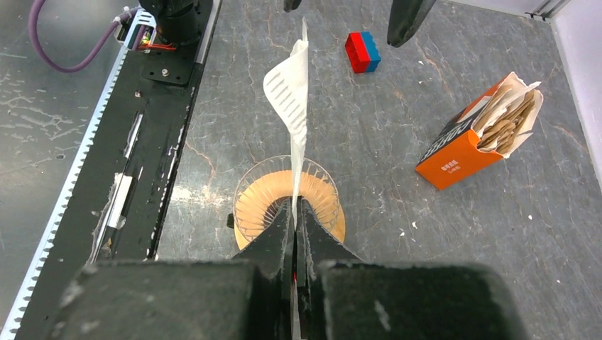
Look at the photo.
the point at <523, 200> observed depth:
49.7 centimetres.
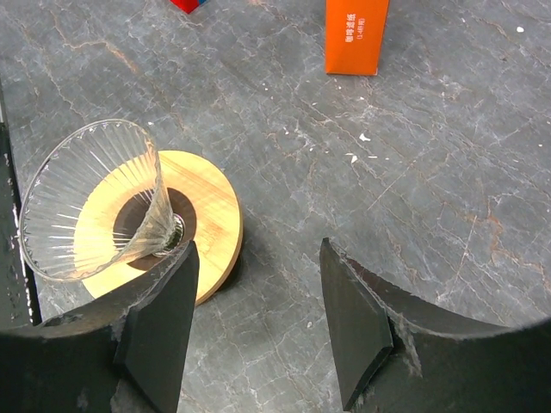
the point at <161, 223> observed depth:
21.3 centimetres.
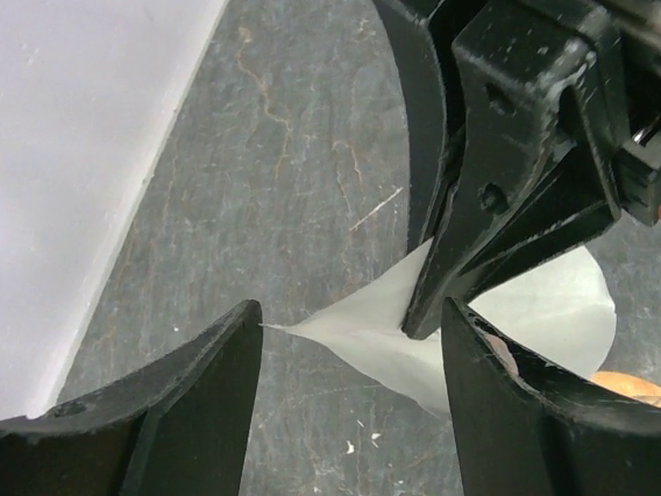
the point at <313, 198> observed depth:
55.0 centimetres.
